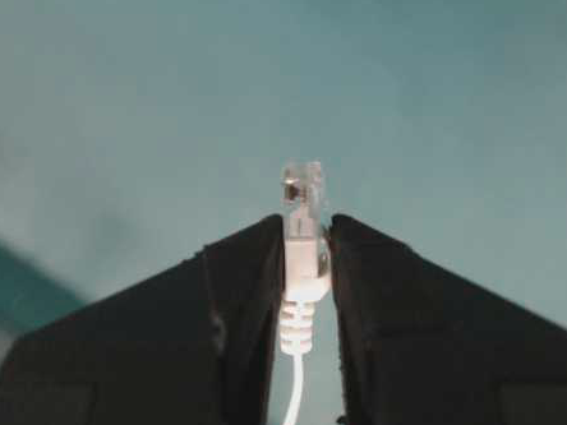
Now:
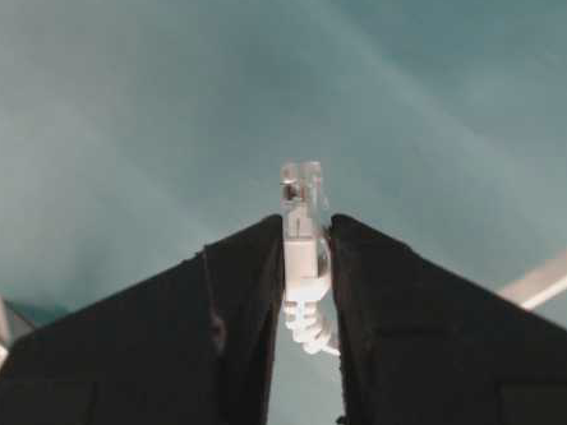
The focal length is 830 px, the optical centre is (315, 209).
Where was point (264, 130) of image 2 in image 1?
out of view
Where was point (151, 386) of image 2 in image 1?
on the gripper
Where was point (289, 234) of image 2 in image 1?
moved
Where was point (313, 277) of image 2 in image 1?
moved
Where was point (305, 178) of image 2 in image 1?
moved
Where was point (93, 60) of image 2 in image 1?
out of view
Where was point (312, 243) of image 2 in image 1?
moved
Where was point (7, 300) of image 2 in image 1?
out of view
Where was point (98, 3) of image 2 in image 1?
out of view
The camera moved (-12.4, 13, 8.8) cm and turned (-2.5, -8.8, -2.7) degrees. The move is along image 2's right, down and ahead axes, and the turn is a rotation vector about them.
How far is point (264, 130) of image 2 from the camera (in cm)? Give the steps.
Same point in image 1: out of view, so can't triangulate
Estimated depth ≈ 22.6 cm
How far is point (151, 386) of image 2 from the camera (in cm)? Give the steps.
Same point in image 1: it moves with the camera, so can't triangulate
Estimated depth ≈ 7.8 cm
